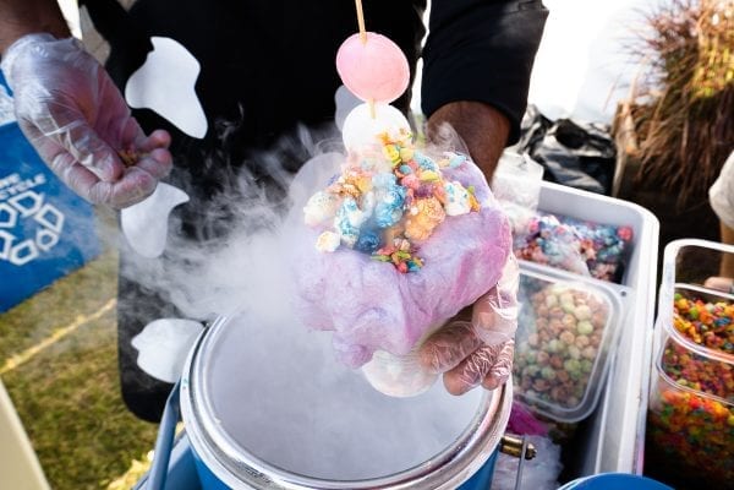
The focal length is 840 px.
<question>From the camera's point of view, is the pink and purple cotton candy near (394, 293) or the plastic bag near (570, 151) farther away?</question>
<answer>That's the plastic bag.</answer>
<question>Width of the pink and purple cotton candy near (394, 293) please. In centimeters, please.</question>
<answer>Approximately 16.7 centimetres.</answer>
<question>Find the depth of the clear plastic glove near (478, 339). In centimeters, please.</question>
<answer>66.9 centimetres or so.</answer>
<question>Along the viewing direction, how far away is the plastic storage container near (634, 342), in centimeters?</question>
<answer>90.6 centimetres or so.</answer>
